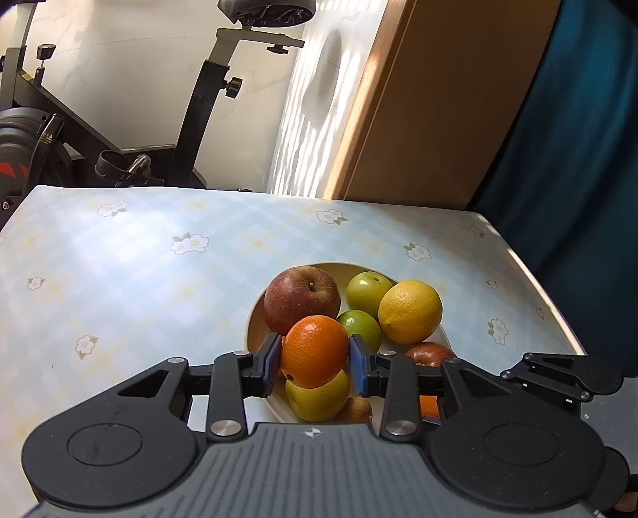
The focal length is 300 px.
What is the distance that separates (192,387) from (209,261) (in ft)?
0.774

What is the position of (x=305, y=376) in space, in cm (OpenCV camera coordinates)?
(-0.4, 5.1, 13.5)

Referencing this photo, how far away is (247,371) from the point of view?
0.334 feet

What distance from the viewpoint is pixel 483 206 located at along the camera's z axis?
23.64 inches

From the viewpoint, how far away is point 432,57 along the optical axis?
0.336 metres

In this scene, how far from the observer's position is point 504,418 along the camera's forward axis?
5.4 centimetres

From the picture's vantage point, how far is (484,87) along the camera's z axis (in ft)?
1.257

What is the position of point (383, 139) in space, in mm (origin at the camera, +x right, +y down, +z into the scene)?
(111, -210, 438)

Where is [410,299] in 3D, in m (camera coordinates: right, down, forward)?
(0.078, 0.024, 0.235)

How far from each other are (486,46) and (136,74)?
0.950 metres

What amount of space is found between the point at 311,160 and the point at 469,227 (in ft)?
1.250

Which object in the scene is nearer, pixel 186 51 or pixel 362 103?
pixel 362 103

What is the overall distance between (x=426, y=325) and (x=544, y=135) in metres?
0.536

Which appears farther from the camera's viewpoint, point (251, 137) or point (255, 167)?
point (255, 167)

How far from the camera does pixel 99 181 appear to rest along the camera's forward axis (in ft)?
1.590

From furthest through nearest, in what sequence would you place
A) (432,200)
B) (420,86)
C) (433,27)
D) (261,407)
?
1. (432,200)
2. (420,86)
3. (433,27)
4. (261,407)

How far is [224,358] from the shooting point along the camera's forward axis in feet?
0.325

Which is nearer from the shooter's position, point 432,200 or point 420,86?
point 420,86

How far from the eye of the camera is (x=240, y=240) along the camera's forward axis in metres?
0.344

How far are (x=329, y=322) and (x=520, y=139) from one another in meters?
0.609

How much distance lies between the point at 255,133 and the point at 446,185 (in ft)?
2.336

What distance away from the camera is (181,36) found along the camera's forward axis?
2.068 feet

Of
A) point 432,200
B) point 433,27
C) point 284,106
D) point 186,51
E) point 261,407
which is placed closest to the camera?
point 261,407
